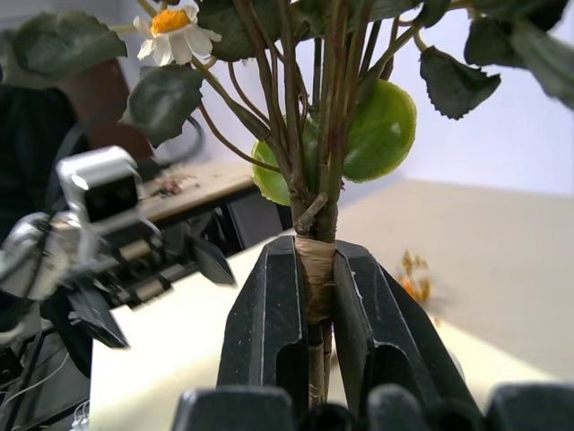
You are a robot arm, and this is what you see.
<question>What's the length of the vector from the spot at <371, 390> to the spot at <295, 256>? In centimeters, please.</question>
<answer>roughly 3 cm</answer>
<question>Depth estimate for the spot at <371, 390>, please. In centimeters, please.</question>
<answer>roughly 6 cm</answer>
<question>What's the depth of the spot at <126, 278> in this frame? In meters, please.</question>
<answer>roughly 0.26 m</answer>
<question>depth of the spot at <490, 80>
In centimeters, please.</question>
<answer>roughly 10 cm</answer>
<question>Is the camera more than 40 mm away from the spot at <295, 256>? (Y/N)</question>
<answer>Y</answer>
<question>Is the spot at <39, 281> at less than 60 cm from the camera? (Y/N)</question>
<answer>Y</answer>
